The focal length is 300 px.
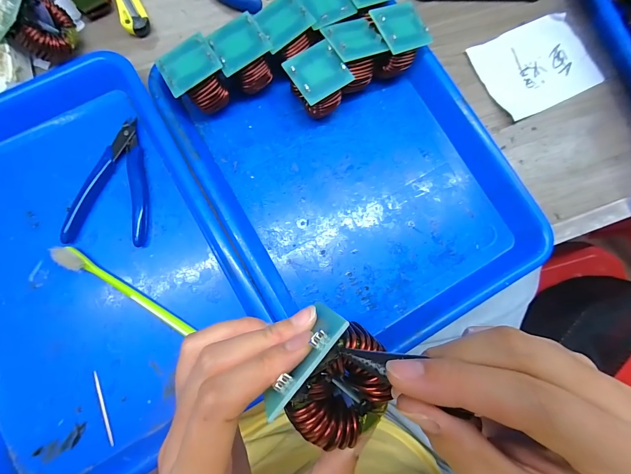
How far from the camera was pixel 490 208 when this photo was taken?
0.287 meters

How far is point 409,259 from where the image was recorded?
277mm

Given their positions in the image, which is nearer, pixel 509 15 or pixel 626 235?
pixel 509 15

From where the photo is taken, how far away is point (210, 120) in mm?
292

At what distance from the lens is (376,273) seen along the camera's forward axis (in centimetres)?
27.2

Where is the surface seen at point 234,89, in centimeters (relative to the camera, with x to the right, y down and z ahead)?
(-7.9, -14.4, 29.1)

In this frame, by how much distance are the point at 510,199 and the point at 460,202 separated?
41mm

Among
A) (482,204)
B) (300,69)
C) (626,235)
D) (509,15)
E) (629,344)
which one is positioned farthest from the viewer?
(626,235)

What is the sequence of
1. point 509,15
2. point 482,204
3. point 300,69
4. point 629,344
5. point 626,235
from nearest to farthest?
point 300,69 → point 482,204 → point 509,15 → point 629,344 → point 626,235

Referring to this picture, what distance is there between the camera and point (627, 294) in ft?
1.559

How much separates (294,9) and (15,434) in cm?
42.3

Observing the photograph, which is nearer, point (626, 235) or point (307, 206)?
point (307, 206)

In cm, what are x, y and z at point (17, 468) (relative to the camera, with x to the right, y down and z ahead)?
(-23.6, 18.3, 23.5)

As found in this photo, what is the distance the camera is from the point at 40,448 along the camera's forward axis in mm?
239

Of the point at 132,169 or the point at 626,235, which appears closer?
the point at 132,169

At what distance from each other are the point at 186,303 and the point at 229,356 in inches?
6.61

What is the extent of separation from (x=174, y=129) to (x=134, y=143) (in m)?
0.051

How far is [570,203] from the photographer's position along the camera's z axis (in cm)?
30.0

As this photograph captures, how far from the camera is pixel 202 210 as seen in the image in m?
0.252

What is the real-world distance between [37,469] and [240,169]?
29.5 cm

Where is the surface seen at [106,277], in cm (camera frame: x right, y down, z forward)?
(-18.0, 3.5, 25.6)

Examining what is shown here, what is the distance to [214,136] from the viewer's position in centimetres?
28.7

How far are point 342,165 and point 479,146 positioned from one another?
12.8 cm
